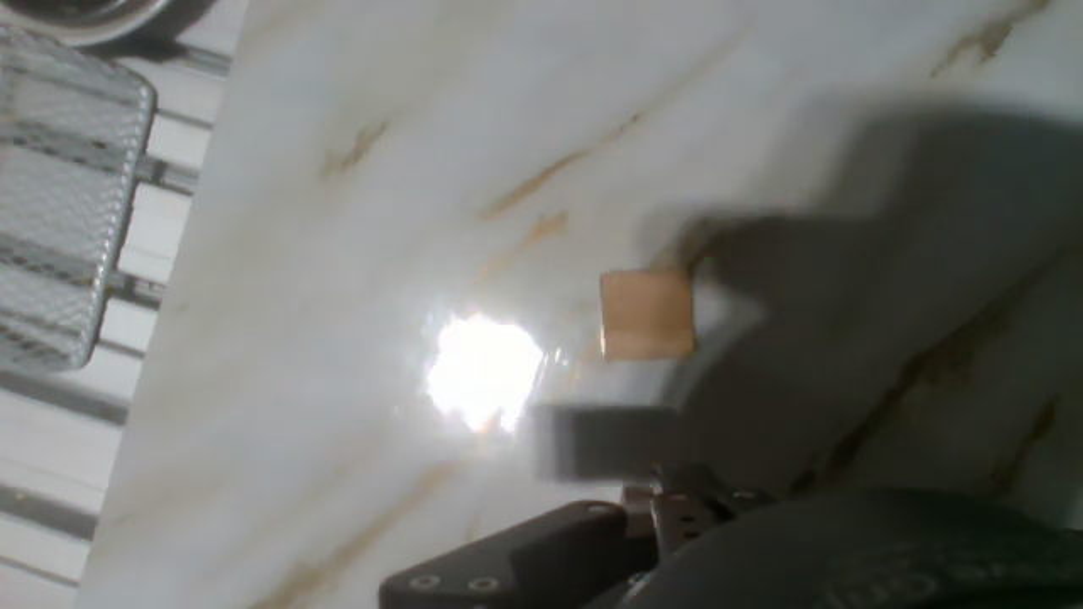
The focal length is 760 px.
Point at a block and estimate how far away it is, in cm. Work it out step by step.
Location: (648, 330)
Edge pixels: (603, 316), (691, 313)
Size in pixels = √((691 - 603)² + (316 - 313)²) = 88 px
True size ≈ 2.9 cm
Distance from the camera = focal length × true size / size in pixels = 760 × 2.9 / 88 = 25.0 cm
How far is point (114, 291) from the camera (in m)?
0.29
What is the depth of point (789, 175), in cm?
28.5
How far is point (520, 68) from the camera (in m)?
0.29
